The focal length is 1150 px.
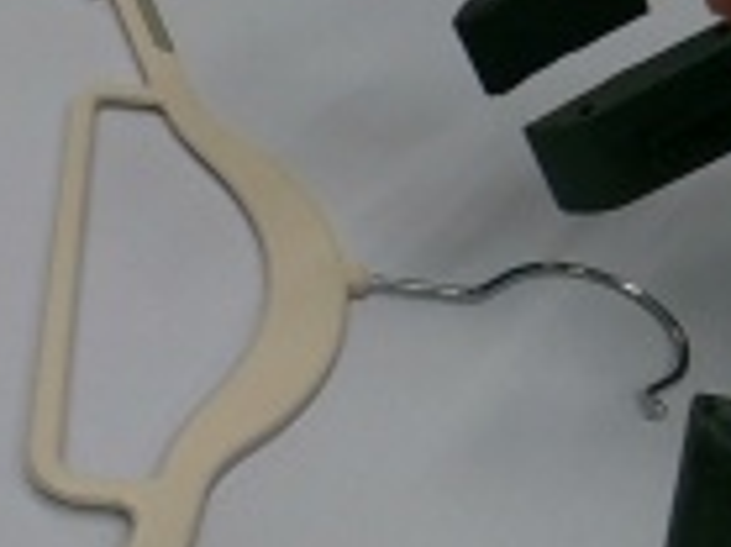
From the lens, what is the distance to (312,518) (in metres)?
0.224

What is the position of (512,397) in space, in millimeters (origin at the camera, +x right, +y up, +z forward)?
(31, -28, 267)

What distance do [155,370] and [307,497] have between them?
0.045 meters

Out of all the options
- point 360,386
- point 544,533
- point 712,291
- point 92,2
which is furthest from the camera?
point 92,2

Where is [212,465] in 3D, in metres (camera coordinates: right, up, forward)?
(-0.030, -0.038, 0.226)

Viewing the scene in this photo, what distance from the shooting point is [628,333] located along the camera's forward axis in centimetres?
29.4

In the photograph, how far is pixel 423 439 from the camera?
9.81 inches

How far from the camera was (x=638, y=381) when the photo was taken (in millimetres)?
282

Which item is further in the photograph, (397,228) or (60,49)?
(60,49)

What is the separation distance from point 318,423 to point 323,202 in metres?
0.082

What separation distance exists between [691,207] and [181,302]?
0.497 feet

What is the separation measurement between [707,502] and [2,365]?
173 mm

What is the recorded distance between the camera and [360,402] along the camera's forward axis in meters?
0.253

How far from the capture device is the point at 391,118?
0.351 meters

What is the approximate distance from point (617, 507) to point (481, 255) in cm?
8.2

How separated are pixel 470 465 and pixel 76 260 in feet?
0.334

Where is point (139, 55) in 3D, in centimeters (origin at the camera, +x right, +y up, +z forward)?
(-6.9, 6.6, 34.7)

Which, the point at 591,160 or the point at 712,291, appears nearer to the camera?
the point at 591,160

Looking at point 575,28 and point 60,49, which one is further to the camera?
point 60,49

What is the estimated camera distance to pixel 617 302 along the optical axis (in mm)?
303

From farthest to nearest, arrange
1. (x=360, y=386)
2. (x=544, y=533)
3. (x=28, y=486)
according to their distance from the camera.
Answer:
(x=360, y=386) → (x=544, y=533) → (x=28, y=486)

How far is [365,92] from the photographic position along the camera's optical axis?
1.183 feet

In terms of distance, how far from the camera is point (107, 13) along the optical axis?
1.209 feet
